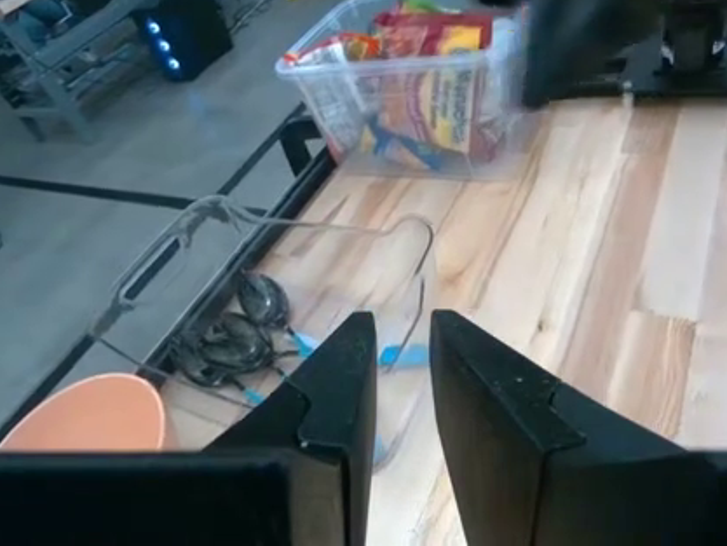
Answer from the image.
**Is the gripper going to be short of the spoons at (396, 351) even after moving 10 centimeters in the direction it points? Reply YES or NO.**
YES

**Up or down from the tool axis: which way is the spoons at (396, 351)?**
down

